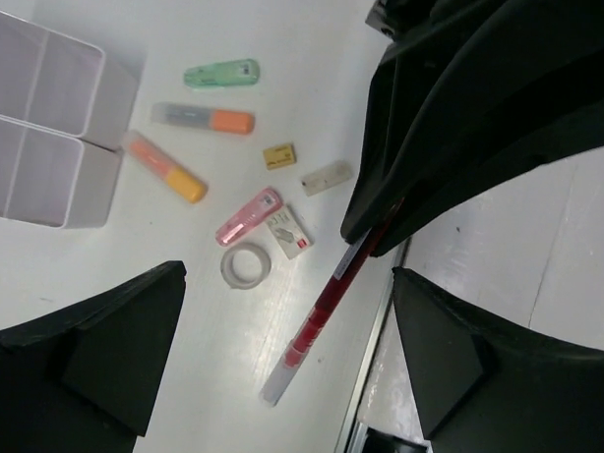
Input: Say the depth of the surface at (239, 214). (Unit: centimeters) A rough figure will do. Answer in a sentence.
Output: The surface at (239, 214) sits 43 centimeters from the camera.
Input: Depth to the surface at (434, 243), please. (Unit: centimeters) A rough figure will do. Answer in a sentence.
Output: The camera is separated from the surface at (434, 243) by 42 centimeters.
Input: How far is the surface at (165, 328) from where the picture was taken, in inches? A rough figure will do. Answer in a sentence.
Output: The range from the camera to the surface at (165, 328) is 5 inches.
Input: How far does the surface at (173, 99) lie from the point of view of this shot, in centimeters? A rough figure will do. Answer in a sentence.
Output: From the viewpoint of this photo, the surface at (173, 99) is 45 centimeters away.
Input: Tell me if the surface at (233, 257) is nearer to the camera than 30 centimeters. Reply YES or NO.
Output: NO
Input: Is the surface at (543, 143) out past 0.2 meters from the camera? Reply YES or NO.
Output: NO
